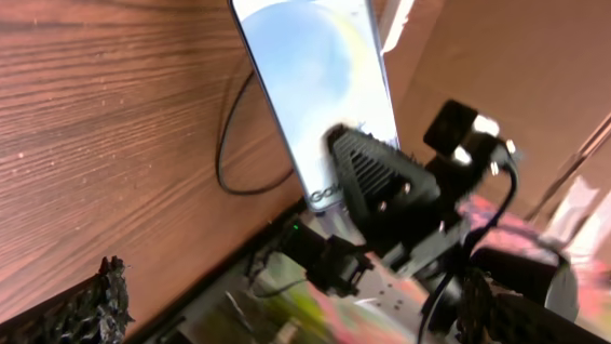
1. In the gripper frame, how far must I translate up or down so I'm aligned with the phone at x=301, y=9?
The up/down offset of the phone at x=301, y=9 from the tool axis, in the gripper's own frame, is 64 millimeters up.
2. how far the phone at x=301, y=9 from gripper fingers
The distance separating the phone at x=301, y=9 from the fingertips is 152 millimeters.
